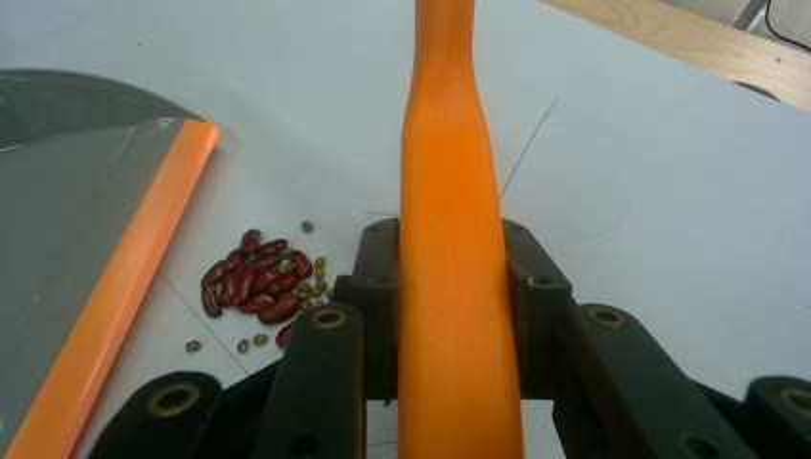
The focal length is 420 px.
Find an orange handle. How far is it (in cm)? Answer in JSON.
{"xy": [458, 387], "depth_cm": 7.3}
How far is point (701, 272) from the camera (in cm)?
18.1
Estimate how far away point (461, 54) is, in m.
0.124
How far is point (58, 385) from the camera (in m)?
0.146
